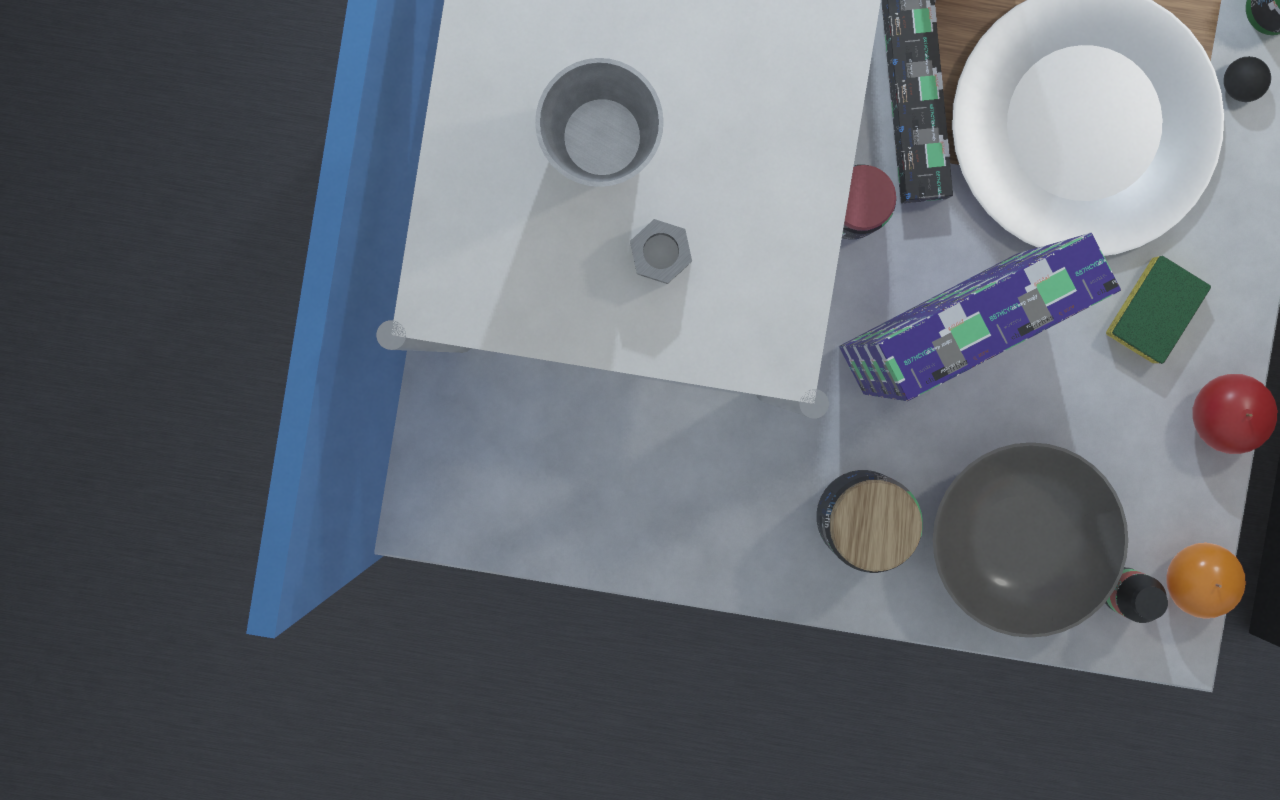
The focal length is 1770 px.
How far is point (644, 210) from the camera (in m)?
1.216
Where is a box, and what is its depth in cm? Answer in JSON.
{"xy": [980, 318], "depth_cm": 140.9}
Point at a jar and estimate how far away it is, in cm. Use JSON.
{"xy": [869, 521], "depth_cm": 159.3}
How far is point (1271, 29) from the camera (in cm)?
166.6
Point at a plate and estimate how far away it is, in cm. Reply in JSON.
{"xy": [1088, 121], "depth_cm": 168.6}
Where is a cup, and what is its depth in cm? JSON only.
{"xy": [599, 122], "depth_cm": 121.1}
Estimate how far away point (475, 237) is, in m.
1.217
